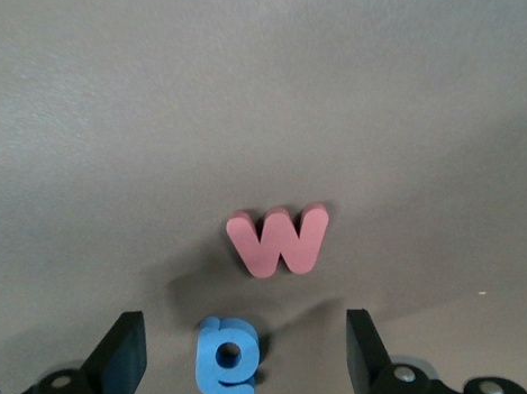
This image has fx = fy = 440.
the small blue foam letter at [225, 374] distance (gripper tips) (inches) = 0.7
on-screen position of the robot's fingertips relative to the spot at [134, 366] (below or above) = above
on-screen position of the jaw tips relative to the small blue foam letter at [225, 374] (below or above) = above
